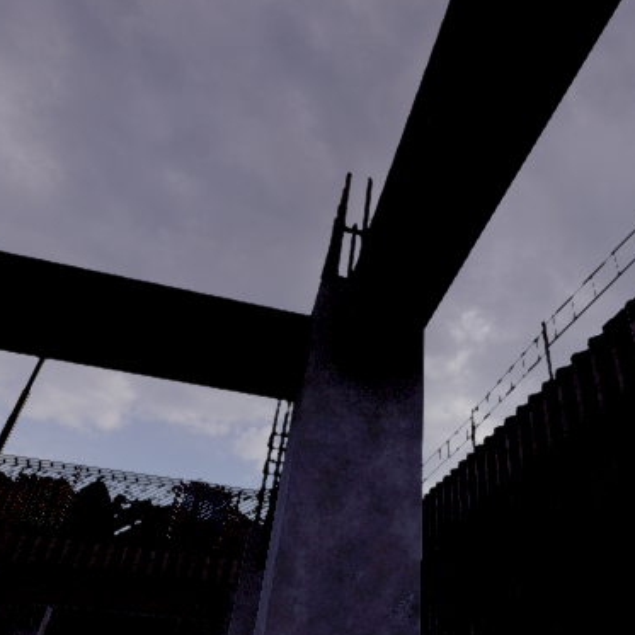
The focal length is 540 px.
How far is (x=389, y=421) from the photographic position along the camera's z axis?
2600 millimetres

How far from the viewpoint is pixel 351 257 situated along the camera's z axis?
12.7 ft

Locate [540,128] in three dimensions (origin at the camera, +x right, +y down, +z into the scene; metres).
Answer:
(0.66, -0.55, 1.55)

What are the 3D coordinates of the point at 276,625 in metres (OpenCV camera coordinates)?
(-0.14, 1.16, 2.04)

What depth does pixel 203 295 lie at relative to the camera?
9.94ft

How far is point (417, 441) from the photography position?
256 centimetres

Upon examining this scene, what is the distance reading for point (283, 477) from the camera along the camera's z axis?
9.03 ft

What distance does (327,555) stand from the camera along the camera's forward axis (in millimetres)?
2206

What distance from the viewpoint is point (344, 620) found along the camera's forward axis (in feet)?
6.82

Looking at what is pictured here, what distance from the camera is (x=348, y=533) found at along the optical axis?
2.27 m

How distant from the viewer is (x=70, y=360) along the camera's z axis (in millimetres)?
3019
